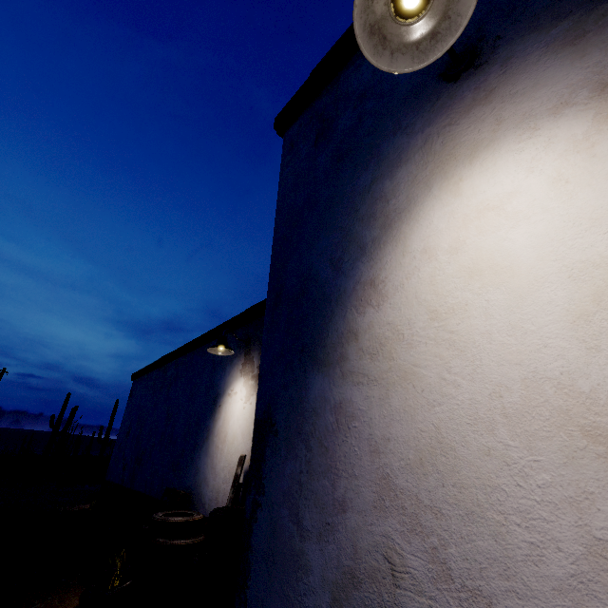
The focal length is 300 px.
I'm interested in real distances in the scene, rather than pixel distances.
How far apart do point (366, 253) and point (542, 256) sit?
0.80 metres

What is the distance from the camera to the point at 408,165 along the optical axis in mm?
1636

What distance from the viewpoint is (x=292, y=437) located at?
1.64 meters

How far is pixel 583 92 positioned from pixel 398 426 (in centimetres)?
139

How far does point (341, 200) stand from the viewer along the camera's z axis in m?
2.01

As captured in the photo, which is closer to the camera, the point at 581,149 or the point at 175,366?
the point at 581,149

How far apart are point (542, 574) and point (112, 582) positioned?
534 cm

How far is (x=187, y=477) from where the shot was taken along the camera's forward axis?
18.8 feet

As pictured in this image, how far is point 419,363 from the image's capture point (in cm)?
122

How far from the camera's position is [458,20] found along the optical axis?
47.7 inches

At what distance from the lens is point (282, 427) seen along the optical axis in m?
1.72

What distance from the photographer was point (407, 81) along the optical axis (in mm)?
1893

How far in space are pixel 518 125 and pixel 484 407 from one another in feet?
3.68

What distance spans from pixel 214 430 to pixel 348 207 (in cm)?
502

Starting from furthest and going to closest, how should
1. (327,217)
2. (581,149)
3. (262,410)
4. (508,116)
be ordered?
1. (327,217)
2. (262,410)
3. (508,116)
4. (581,149)

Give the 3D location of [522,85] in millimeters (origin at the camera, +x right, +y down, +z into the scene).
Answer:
(917, -917, 1278)

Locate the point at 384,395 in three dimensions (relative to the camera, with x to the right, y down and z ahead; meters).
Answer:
(0.34, 0.39, 1.30)

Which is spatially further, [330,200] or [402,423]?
[330,200]

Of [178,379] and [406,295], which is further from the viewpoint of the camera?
[178,379]

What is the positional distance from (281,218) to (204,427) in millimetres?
4813

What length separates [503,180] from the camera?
121cm

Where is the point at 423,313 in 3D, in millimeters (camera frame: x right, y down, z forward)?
(503, 42, 1282)

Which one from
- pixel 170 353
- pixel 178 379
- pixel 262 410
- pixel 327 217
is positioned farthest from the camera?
pixel 170 353
